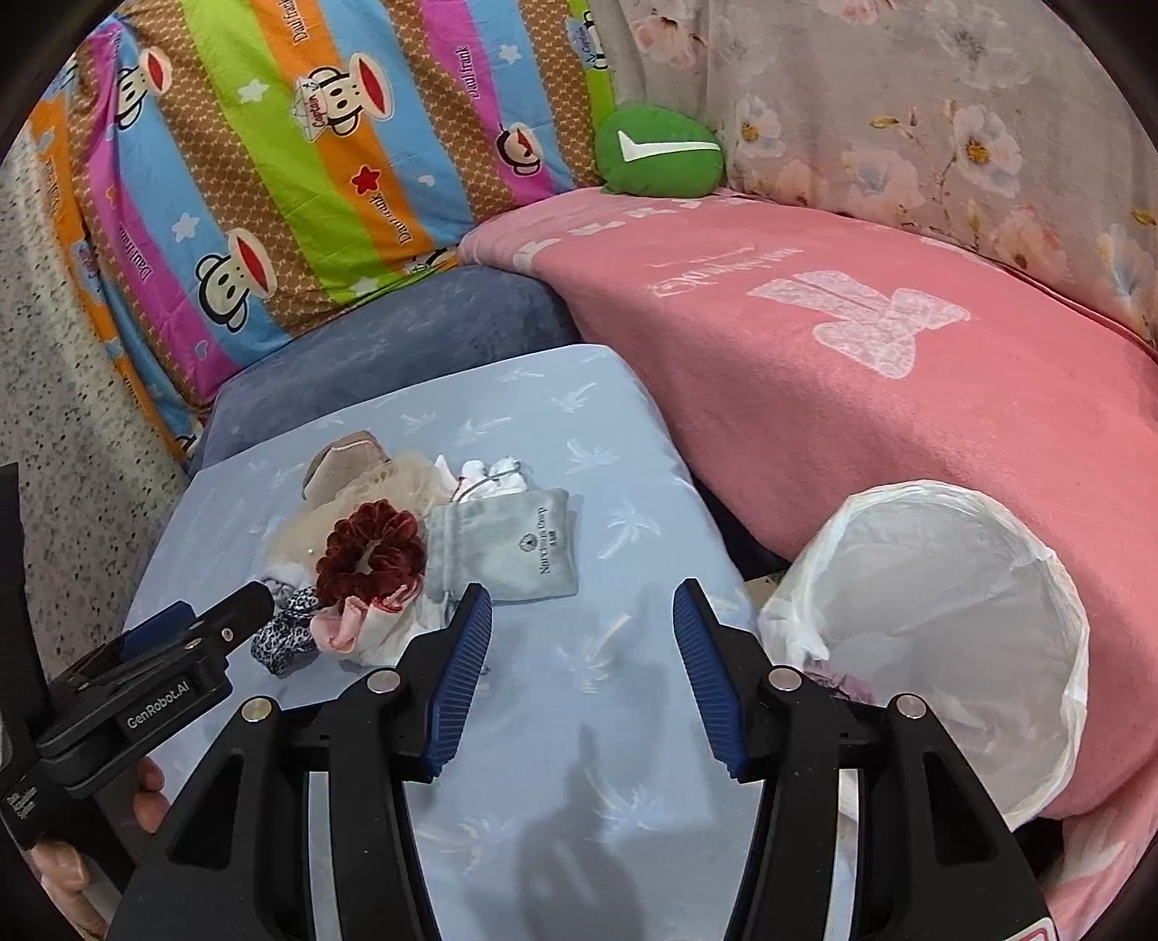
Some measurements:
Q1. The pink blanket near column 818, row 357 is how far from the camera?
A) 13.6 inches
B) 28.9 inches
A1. A) 13.6 inches

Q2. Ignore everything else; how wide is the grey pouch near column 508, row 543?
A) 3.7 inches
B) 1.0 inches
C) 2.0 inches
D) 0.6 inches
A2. A) 3.7 inches

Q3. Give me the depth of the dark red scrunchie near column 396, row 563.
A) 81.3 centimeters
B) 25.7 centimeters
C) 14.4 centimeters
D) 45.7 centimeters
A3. B) 25.7 centimeters

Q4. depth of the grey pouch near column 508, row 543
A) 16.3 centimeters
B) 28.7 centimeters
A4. B) 28.7 centimeters

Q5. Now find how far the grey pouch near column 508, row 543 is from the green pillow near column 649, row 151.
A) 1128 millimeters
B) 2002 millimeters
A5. A) 1128 millimeters

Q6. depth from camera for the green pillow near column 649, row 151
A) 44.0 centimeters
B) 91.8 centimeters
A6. B) 91.8 centimeters

